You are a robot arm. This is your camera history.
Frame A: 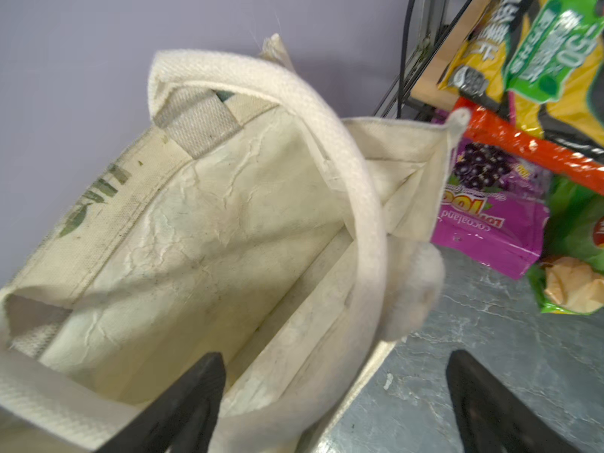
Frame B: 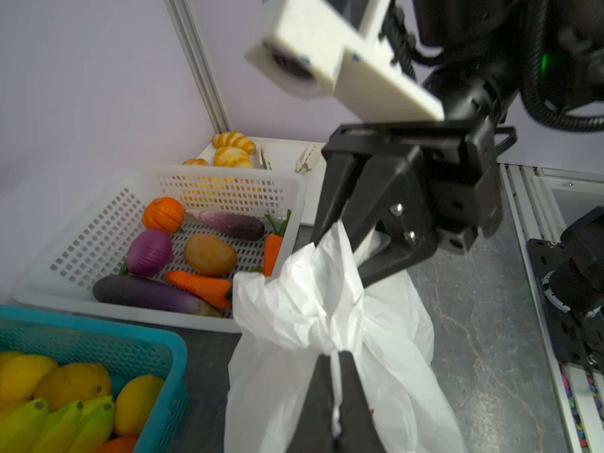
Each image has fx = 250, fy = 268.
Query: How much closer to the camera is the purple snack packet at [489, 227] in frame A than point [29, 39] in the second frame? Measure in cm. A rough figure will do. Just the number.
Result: 17
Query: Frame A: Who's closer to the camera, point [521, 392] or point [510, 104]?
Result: point [510, 104]
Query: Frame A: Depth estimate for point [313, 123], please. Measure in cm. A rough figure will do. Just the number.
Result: 10
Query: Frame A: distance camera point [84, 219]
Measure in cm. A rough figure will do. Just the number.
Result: 17
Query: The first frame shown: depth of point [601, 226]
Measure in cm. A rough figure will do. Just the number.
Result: 18
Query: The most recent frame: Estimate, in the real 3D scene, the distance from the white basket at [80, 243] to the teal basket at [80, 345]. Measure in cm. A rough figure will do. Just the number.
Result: 16
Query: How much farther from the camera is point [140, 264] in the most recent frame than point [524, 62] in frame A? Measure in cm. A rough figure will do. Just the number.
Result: 31
